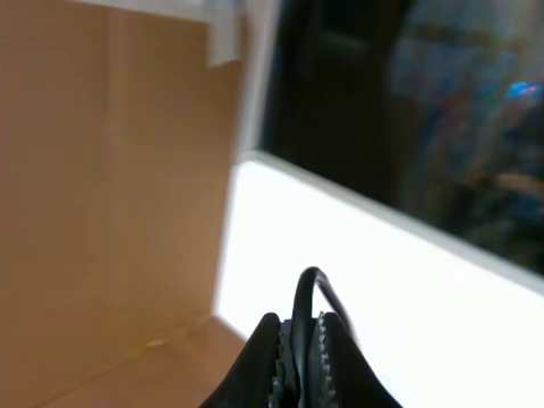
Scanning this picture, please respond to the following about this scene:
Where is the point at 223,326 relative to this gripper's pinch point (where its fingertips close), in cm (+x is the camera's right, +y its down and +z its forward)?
(-11.0, 23.3, 71.4)

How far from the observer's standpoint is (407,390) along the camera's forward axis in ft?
1.76

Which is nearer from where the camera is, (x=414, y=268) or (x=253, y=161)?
(x=414, y=268)

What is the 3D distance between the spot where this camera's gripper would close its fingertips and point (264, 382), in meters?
0.03

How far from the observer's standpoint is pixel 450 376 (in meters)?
0.49

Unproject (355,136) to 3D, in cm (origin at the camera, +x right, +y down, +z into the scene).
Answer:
(14.6, -11.8, 63.4)

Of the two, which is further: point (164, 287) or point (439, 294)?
point (164, 287)

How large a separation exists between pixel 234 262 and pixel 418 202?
38.2 centimetres

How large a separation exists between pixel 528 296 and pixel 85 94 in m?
0.58

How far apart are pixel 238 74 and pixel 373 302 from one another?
421mm

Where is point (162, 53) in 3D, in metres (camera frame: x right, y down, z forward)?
(-0.145, -0.201, 0.504)

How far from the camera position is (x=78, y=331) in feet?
1.95

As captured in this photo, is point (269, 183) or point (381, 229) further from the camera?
point (269, 183)

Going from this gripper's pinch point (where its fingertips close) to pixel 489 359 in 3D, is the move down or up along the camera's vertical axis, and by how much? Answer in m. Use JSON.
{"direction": "down", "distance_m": 0.167}

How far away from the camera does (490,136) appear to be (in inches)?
19.99

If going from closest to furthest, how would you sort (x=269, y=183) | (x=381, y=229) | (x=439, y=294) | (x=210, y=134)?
1. (x=439, y=294)
2. (x=381, y=229)
3. (x=210, y=134)
4. (x=269, y=183)

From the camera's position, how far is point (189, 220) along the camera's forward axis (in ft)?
2.18

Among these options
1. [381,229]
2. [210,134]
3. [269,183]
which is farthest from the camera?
[269,183]

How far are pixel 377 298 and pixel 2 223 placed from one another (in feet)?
1.63

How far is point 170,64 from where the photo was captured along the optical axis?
20.39 inches

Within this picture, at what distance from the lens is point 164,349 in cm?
72.9

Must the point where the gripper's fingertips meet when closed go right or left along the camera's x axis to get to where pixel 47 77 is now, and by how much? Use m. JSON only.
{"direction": "left", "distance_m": 0.253}

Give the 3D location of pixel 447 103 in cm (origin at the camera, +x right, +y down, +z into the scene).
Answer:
(26.6, -15.2, 53.6)

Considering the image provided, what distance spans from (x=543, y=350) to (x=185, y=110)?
570 mm

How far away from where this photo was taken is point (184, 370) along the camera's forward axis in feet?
2.28

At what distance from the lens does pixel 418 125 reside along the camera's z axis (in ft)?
1.86

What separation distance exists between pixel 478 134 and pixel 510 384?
0.34m
